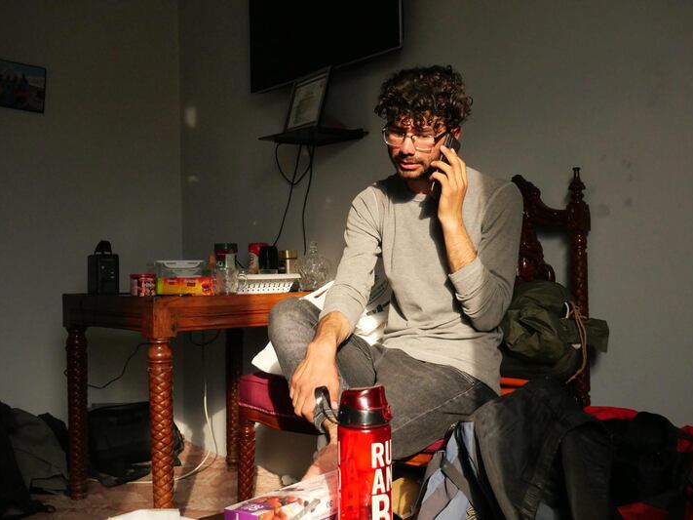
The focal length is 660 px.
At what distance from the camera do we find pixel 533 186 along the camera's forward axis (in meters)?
1.71

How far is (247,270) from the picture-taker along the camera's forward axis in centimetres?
234

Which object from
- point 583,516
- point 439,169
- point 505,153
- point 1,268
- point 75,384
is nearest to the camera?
point 583,516

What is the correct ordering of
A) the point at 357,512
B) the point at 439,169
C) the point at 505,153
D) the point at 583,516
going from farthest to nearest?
1. the point at 505,153
2. the point at 439,169
3. the point at 583,516
4. the point at 357,512

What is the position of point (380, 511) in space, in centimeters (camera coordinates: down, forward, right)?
(27, 72, 4)

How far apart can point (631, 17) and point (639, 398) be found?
0.92 metres

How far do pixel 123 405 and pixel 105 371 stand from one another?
33 cm

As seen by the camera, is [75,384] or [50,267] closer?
[75,384]

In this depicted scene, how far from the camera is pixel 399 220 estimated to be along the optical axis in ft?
5.36

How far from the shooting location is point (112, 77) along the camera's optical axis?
9.96 feet

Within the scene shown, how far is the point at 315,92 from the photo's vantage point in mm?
2272

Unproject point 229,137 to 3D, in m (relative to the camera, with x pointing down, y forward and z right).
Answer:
(-0.55, 2.94, -0.52)

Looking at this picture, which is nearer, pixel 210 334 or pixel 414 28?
pixel 414 28

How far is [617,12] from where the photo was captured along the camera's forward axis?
5.23 feet

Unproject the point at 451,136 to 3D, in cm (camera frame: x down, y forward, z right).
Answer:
(-29, 153, 25)

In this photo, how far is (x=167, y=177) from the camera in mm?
3213

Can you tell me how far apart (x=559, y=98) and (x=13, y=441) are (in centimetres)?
211

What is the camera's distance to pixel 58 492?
2.34m

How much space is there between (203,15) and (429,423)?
2.45m

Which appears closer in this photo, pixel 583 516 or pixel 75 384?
pixel 583 516

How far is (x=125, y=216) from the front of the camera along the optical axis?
10.1 ft

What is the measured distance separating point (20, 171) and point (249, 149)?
944mm

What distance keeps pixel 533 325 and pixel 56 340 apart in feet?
7.07
